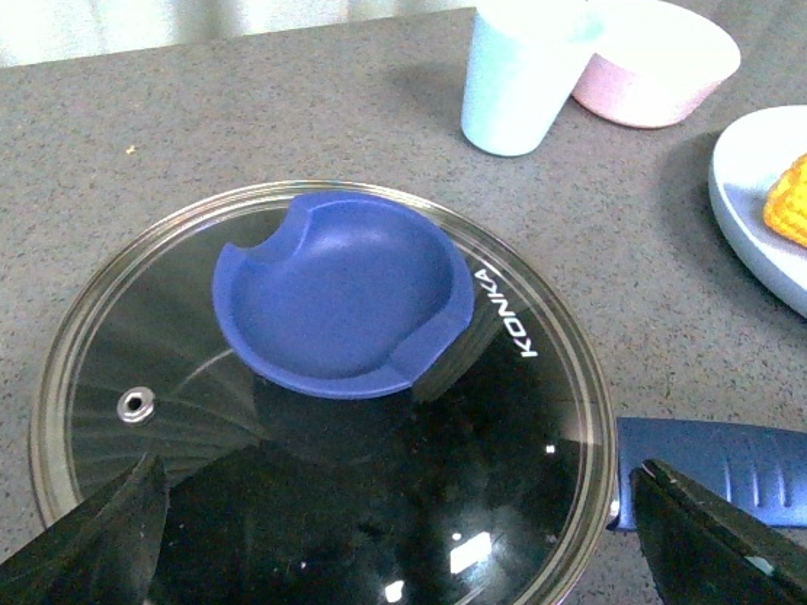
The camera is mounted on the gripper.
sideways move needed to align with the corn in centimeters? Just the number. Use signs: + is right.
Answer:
25.0
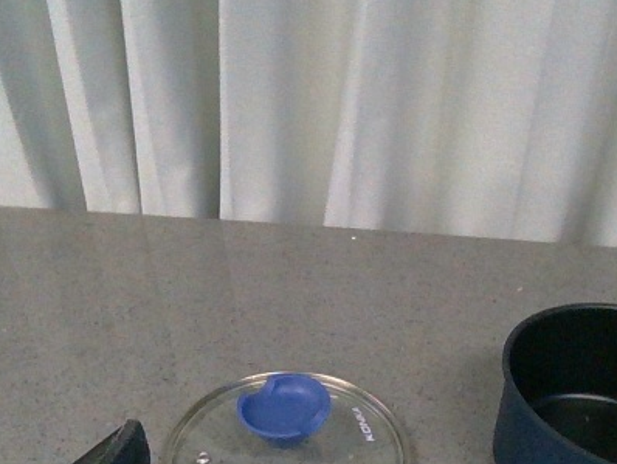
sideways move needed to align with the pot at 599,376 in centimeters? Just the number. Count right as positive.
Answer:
19.3
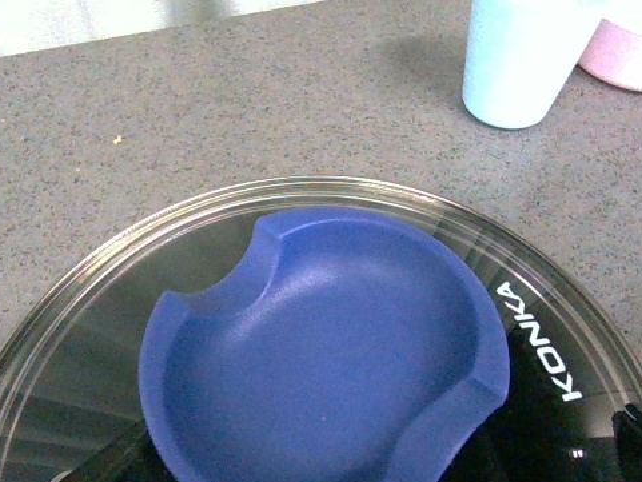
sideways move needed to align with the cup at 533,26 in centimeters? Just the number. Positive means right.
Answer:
8.9
